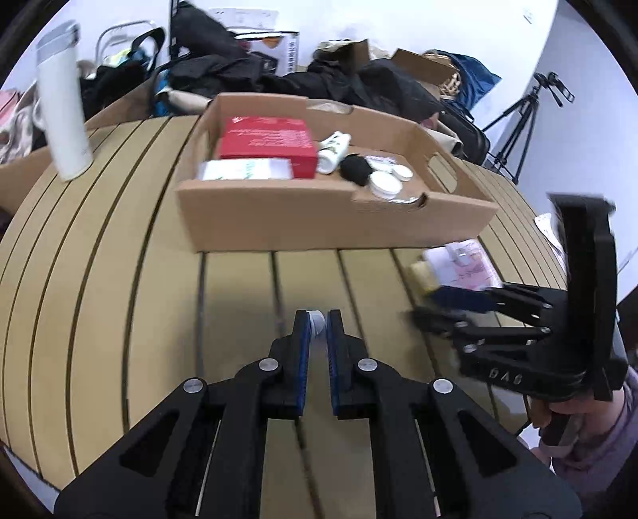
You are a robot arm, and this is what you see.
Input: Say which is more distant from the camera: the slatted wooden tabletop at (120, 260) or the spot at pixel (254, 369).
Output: slatted wooden tabletop at (120, 260)
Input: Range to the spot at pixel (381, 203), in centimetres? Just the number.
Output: 18.3
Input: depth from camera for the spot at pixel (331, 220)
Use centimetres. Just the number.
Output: 18.8
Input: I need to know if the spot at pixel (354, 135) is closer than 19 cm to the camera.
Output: No.
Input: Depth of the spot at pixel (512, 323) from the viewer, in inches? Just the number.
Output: 8.6
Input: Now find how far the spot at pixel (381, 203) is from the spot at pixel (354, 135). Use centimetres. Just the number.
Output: 21.0
